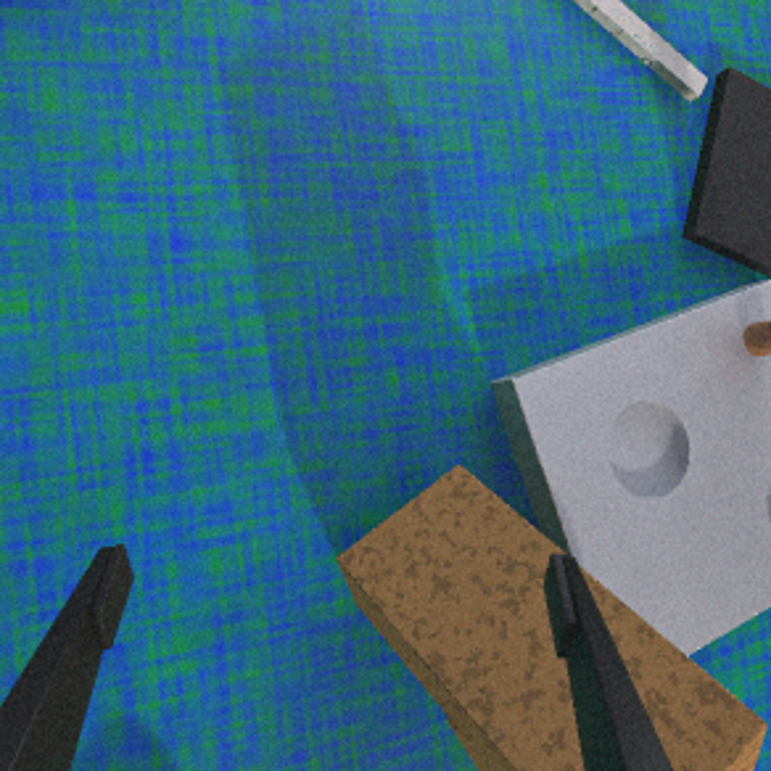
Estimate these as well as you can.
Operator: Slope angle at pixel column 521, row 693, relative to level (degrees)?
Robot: 52°.
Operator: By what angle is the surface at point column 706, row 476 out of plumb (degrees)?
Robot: 90°.
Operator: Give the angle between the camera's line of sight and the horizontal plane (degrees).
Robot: 70°.
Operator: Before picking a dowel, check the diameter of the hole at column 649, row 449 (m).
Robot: 0.043 metres.
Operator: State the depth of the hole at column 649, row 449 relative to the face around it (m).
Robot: 0.006 metres.
